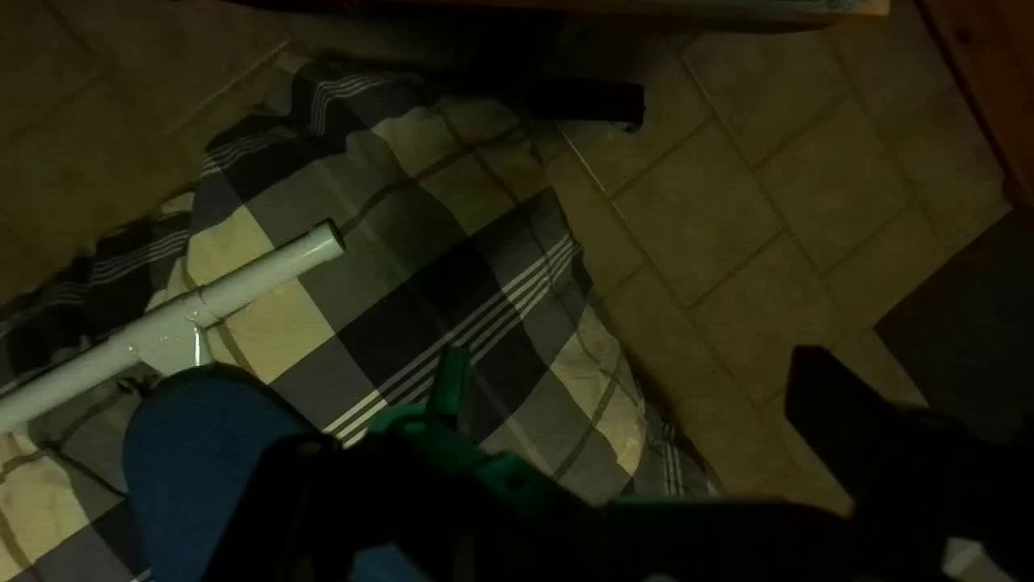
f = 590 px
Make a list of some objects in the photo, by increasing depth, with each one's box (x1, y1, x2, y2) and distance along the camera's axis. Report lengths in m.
1. white metal pipe: [0, 221, 344, 434]; 0.516 m
2. dark gray mat: [876, 212, 1034, 442]; 1.462 m

